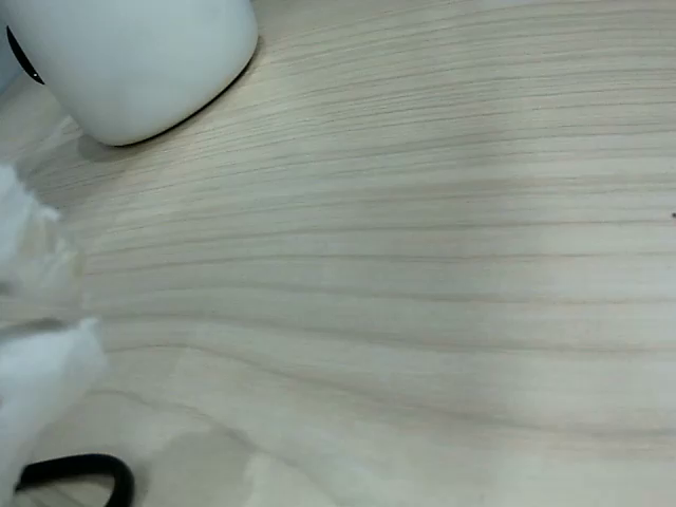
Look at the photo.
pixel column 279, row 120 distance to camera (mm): 180
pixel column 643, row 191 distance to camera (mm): 109
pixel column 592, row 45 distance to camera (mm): 148
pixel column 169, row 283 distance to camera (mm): 146
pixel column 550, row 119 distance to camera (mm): 133
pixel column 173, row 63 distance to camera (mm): 186
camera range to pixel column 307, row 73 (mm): 196
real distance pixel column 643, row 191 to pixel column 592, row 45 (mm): 60
